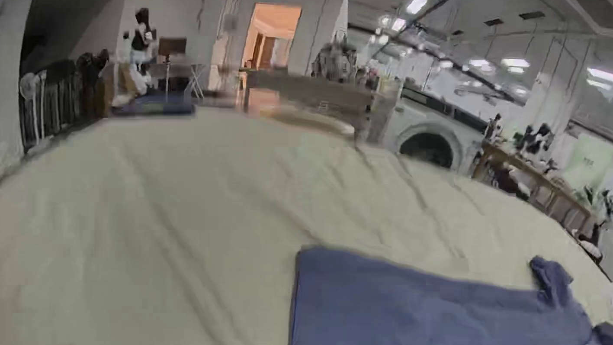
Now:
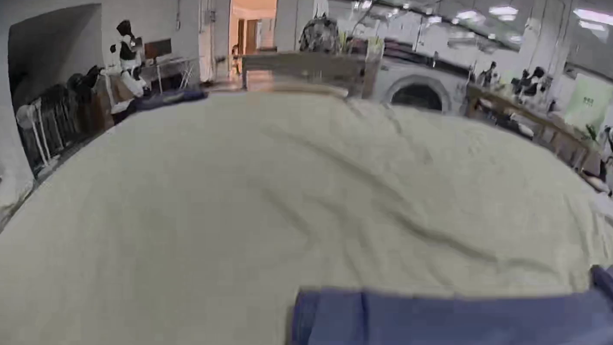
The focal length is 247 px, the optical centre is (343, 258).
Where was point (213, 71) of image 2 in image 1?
[222, 81]
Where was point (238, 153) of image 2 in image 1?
[185, 237]
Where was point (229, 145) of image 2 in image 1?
[180, 213]
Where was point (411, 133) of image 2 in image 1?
[432, 210]
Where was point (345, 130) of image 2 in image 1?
[350, 203]
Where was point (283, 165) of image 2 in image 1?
[248, 279]
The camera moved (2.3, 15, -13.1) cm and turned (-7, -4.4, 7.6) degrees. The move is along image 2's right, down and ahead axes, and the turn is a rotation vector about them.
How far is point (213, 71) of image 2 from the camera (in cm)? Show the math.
Same point in image 1: (222, 81)
Lens distortion: too large to triangulate
Depth by eye ≈ 424.3 cm
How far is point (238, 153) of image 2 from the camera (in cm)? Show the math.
Same point in image 1: (185, 237)
Lens distortion: too large to triangulate
Depth by eye ≈ 37.8 cm
